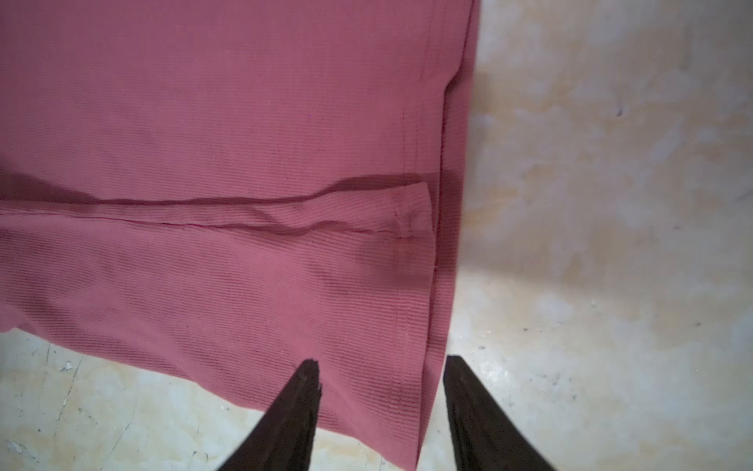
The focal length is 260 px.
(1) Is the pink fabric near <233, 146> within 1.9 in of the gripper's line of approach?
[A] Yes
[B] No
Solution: B
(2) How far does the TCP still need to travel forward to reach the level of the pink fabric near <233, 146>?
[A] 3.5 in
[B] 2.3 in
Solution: A
